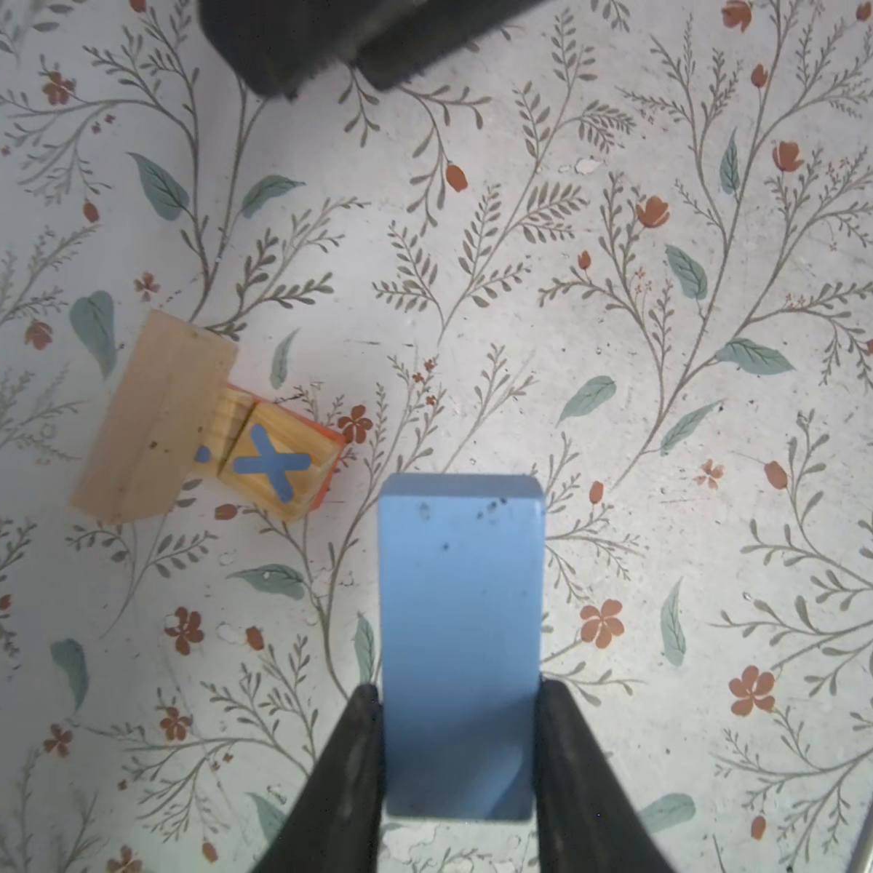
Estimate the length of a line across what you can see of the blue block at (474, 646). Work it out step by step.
True span ≈ 2.7 cm
Opposite edges: (382, 645), (539, 648)
Span in pixels = √((539 − 382)² + (648 − 645)²) = 157 px
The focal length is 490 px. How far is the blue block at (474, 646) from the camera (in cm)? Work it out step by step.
Distance = focal length × true span ÷ span in pixels = 490 × 2.7 ÷ 157 = 8.4 cm
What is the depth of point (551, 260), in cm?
19.7
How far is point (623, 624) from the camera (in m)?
0.194
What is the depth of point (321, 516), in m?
0.199
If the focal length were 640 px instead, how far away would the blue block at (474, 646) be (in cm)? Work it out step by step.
Distance = focal length × true span ÷ span in pixels = 640 × 2.7 ÷ 157 = 11.0 cm
